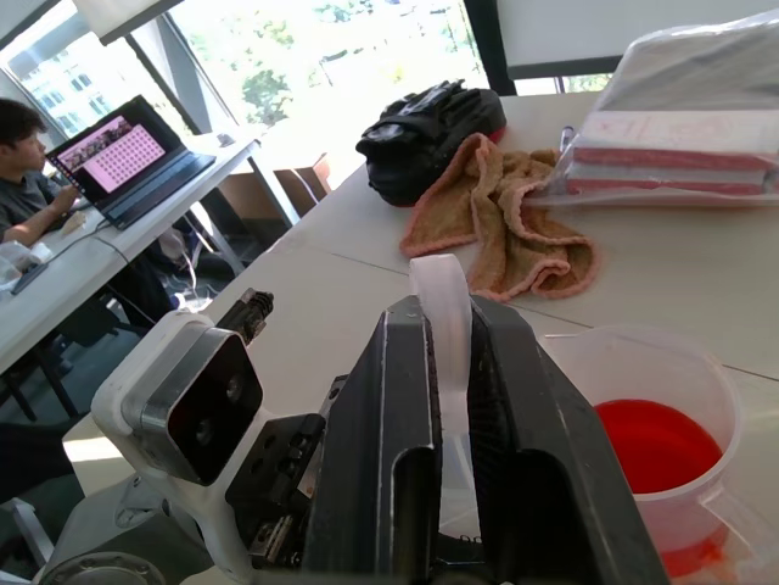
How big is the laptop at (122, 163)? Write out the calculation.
Real size ≈ 32.8 cm
Opposite edges: (83, 194), (170, 127)
Size in pixels = sqrt((170 - 83)^2 + (194 - 127)^2) = 110 px
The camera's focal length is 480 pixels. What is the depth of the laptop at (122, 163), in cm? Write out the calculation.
Depth = focal length * real size / size in pixels = 480 * 32.8 / 110 = 143.1 cm
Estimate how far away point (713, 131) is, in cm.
40.4
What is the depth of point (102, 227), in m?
1.357
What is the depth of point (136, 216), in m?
1.279
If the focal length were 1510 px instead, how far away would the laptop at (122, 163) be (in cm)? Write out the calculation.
Depth = focal length * real size / size in pixels = 1510 * 32.8 / 110 = 450.3 cm
